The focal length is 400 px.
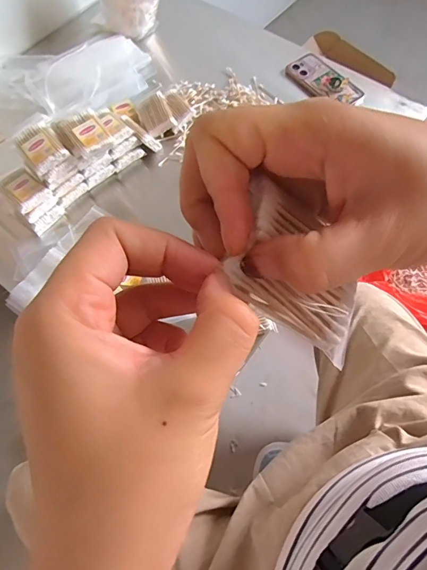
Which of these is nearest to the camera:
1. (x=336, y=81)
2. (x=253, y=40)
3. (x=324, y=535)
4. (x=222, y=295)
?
(x=222, y=295)

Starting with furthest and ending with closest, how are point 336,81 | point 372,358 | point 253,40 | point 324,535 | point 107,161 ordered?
point 253,40
point 336,81
point 107,161
point 372,358
point 324,535

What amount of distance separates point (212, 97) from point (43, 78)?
12.14 inches

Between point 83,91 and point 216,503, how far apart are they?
0.725 m

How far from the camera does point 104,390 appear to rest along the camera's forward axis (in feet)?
0.402

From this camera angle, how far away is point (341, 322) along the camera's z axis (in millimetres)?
193

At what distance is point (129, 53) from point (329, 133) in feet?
2.675

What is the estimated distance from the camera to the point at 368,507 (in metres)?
0.305

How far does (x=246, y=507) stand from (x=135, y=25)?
0.906 metres

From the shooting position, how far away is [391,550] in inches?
10.06

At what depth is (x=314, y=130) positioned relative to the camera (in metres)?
0.140

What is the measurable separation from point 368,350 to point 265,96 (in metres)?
0.539

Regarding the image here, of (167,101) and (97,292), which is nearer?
(97,292)

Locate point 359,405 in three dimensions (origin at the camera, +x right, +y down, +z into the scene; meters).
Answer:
(0.176, 0.145, 0.484)

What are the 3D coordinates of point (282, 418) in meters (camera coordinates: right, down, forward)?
(0.173, 0.332, 1.002)

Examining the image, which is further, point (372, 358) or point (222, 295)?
point (372, 358)

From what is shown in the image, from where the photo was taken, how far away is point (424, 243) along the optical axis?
0.144m

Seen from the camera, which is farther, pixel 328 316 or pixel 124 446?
pixel 328 316

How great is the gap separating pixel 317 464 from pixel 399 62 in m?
1.511

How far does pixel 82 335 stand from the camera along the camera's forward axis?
4.95 inches

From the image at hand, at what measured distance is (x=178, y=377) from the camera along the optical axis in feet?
0.411

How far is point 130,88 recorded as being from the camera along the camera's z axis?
2.611 ft

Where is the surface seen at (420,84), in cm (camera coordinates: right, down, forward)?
(72.9, -70.5, 141.7)
